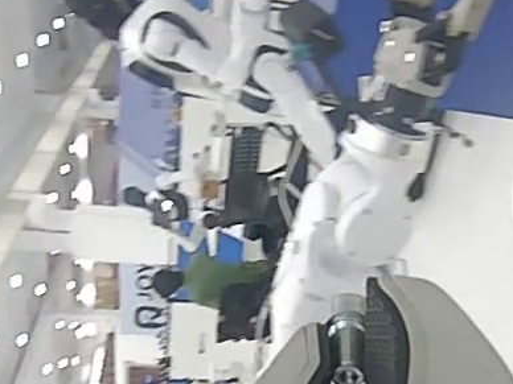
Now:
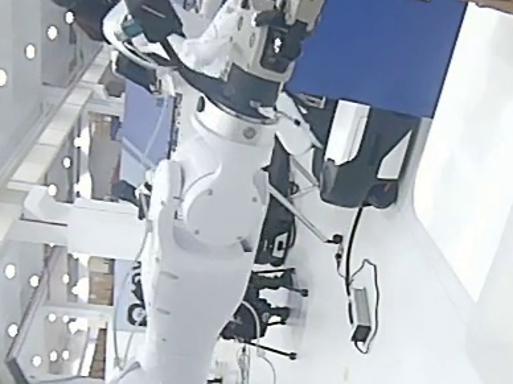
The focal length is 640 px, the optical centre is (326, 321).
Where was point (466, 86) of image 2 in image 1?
out of view
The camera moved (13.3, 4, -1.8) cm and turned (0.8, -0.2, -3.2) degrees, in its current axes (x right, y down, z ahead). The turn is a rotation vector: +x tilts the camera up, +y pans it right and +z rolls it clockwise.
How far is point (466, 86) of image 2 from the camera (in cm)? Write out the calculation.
Match in image 1: out of view, so can't triangulate
Depth by eye ≈ 69.9 cm
